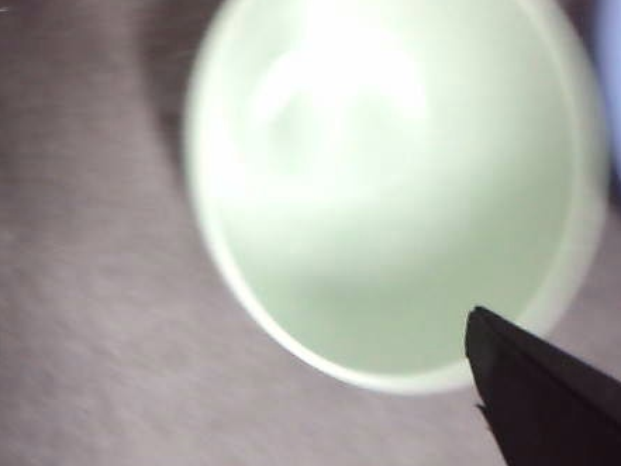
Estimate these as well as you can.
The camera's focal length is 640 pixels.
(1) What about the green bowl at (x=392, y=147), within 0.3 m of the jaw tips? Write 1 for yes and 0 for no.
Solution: 1
